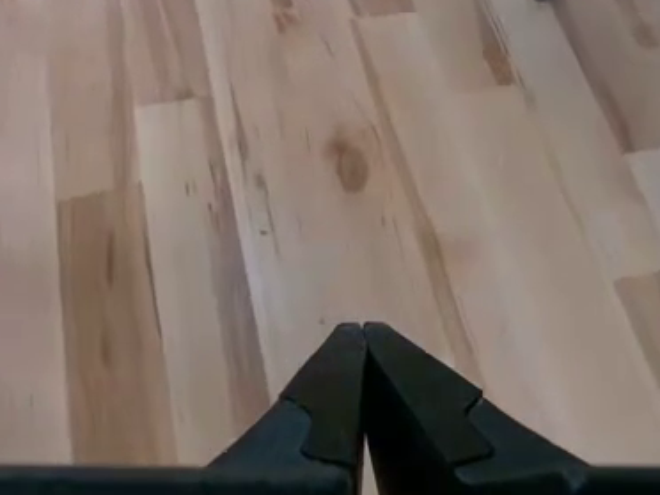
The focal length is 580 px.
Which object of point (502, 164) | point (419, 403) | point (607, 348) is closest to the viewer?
point (419, 403)

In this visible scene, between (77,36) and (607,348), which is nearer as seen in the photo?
(607,348)

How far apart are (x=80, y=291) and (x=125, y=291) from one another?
0.02 m

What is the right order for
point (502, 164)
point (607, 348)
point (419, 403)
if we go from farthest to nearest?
point (502, 164), point (607, 348), point (419, 403)

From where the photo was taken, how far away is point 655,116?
34.3 cm

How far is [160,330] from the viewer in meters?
0.27

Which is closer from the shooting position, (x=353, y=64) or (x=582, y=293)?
(x=582, y=293)

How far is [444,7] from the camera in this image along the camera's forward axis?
0.36m

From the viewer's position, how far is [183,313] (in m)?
0.27

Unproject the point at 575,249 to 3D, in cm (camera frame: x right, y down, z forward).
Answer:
(12.9, 0.1, 30.4)

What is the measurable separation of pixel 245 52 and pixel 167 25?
0.162ft

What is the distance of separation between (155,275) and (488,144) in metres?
0.19

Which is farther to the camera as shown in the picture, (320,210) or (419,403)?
(320,210)

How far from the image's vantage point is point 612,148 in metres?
0.33

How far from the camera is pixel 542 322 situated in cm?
28.7

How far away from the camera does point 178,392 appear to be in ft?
0.84

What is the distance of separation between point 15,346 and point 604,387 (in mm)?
277

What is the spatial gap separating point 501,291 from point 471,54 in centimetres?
15.0

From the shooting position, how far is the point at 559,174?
321mm

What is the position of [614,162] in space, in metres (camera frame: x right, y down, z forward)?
(0.161, -0.048, 0.328)

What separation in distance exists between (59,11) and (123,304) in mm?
187

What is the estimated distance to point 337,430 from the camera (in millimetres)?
65

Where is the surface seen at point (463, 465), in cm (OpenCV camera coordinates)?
(1.4, 2.2, 5.9)
